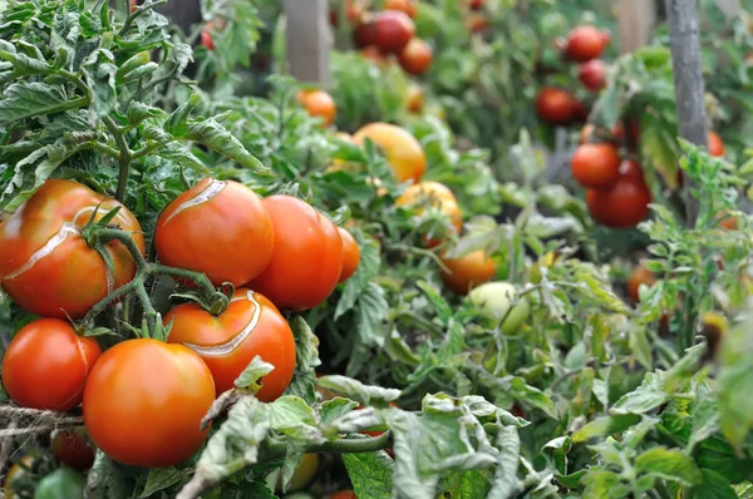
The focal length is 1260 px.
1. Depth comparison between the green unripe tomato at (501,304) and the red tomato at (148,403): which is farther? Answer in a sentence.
Of the green unripe tomato at (501,304) and the red tomato at (148,403), the more remote from the camera is the green unripe tomato.
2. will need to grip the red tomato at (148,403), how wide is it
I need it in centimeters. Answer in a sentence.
The red tomato at (148,403) measures 7.5 cm across.
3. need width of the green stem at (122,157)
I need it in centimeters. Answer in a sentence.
The physical width of the green stem at (122,157) comes out to 0.7 cm.
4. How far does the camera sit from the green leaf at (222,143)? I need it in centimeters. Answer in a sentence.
Relative to the camera, the green leaf at (222,143) sits at a depth of 75.7 cm.
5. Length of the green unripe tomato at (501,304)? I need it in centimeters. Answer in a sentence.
Physically, the green unripe tomato at (501,304) is about 5.1 cm in length.
